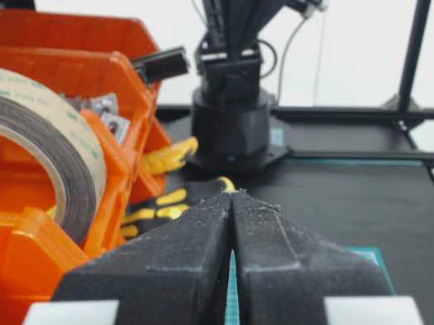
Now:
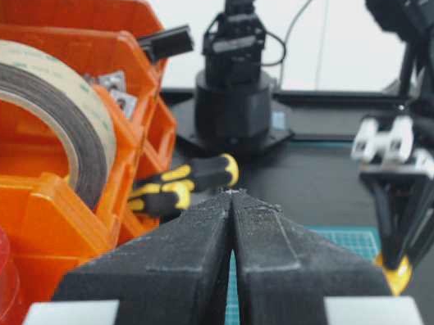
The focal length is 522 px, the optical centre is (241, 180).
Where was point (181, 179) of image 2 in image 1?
[177, 204]
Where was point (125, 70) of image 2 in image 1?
[117, 93]
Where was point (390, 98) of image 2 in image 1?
[389, 114]
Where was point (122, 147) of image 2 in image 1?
[114, 174]
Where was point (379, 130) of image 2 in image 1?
moved
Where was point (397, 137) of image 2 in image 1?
moved
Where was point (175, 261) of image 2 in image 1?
on the gripper
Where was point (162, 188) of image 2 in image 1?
[156, 213]
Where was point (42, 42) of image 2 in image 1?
[31, 65]
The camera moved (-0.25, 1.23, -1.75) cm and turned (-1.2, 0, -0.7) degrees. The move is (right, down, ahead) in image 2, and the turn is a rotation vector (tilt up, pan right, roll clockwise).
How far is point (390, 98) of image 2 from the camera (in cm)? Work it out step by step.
Match in image 1: (389, 114)
Lens distortion: small
Corrected for the turn = (389, 114) rotated by (1.2, 0, 0.7) degrees = (390, 105)
Parallax in y = 105 - 98 = 7 px, too small to triangulate
Estimated depth ~ 91.6 cm
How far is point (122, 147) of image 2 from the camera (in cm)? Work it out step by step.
Match in image 1: (114, 174)
Lens distortion: small
Corrected for the turn = (114, 174) rotated by (1.2, 0, 0.7) degrees = (114, 162)
Parallax in y = 162 - 147 = 15 px
Pixels from centre = 162 - 180 = -18 px
Depth = (focal length * move down - pixels from centre * move ahead) / parallax = (522 * 1.23 - (-18) * (-1.75)) / 15 = (642.06 - 31.5) / 15 = 610.56 / 15 = 40.7 cm
